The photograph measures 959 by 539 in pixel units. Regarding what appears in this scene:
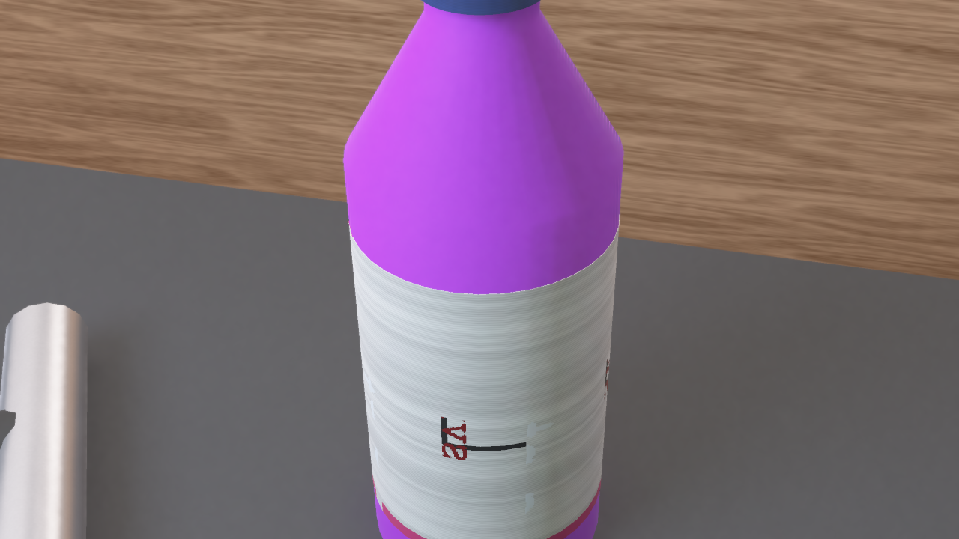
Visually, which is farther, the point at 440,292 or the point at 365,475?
the point at 365,475

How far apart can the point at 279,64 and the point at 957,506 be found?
59.1 cm

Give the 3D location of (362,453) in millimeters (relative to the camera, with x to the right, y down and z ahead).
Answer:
(-37, 59, 387)

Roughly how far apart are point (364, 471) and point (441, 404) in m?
0.090

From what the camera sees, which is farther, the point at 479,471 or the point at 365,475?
the point at 365,475

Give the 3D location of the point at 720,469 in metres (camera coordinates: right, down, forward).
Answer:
(0.076, 0.063, 0.379)

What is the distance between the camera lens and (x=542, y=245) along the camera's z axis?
27.1 centimetres

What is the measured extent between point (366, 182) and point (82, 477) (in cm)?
14.8

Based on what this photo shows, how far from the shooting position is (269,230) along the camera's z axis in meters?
0.487

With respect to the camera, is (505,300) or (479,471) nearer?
(505,300)

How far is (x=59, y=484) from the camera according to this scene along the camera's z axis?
1.132 feet

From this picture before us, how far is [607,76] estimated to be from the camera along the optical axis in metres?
0.784

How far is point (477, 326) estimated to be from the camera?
28.2 cm

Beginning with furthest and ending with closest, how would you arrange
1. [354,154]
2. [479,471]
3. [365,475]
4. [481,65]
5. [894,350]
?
[894,350] > [365,475] > [479,471] > [354,154] > [481,65]

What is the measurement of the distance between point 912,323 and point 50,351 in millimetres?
299

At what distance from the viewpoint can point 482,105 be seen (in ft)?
0.860

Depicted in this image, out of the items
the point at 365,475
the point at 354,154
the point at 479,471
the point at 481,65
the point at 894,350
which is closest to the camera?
the point at 481,65

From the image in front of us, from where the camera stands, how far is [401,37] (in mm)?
802

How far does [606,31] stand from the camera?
76.5cm

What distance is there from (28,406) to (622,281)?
0.215 metres

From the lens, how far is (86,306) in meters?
0.449

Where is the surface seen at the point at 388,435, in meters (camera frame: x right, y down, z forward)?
(-0.024, 0.044, 0.321)

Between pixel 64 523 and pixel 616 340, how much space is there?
19.5 centimetres
